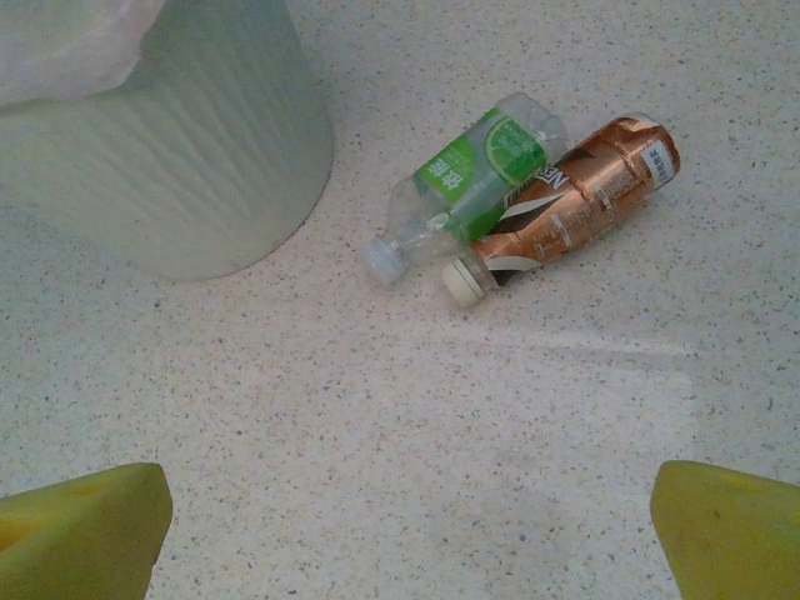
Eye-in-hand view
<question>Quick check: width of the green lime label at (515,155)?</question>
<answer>39 mm.</answer>
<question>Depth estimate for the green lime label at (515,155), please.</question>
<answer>320 mm.</answer>
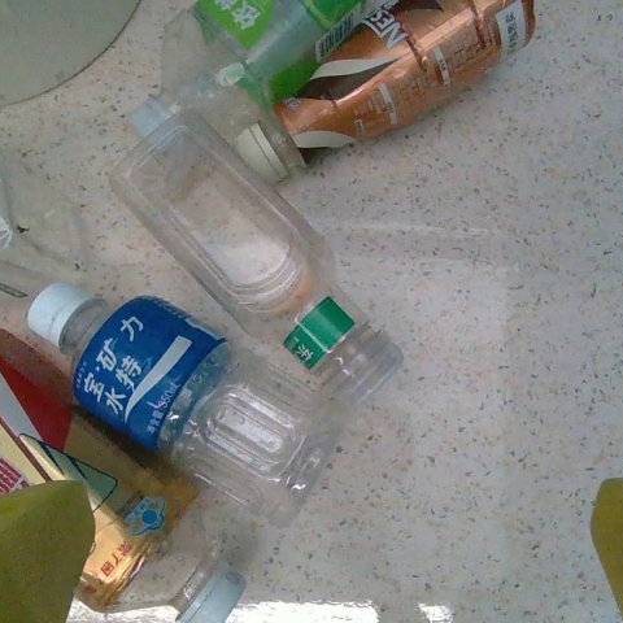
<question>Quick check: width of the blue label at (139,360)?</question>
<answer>45 mm.</answer>
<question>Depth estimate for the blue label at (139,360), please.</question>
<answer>218 mm.</answer>
